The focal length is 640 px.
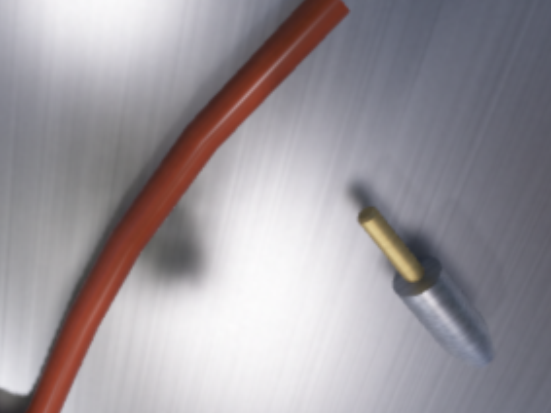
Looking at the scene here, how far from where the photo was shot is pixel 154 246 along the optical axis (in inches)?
4.56

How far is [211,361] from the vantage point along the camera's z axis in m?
0.130

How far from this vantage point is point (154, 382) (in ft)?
0.424

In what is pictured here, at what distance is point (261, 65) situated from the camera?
100mm

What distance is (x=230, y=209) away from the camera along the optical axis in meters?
0.116

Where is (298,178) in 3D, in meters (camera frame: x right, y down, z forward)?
(0.004, -0.005, 0.116)

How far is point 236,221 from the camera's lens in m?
0.117

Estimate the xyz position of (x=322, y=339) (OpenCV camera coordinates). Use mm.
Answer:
(9, 27, 133)

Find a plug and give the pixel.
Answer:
(433, 295)

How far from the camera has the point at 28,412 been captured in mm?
121

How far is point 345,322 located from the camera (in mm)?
132
